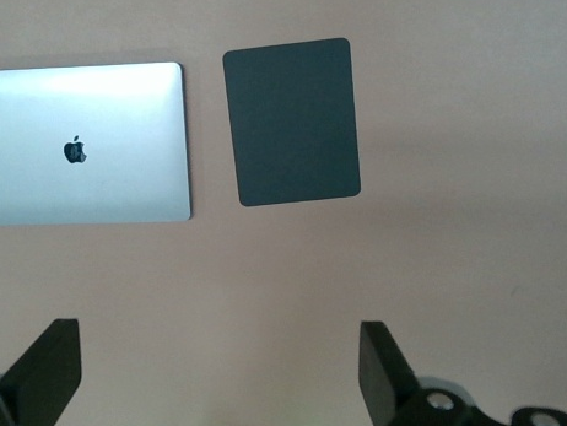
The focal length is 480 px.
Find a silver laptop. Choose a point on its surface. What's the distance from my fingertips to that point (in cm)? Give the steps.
Where the fingertips would meet: pixel (219, 346), depth ≈ 16.4 cm
Silver laptop: pixel (75, 145), depth ≈ 63.8 cm
Forward = object depth - fingertip depth = 63.8 - 16.4 = 47.4 cm
Right of the fingertips ≈ -22.3 cm
Down from the fingertips ≈ -9.0 cm
Straight-line distance = √(forward² + right² + down²) = √(47.4² + (-22.3)² + (-9.0)²) = 53.2 cm
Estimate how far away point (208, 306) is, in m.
0.682
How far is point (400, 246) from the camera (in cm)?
65.5
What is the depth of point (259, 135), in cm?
63.4
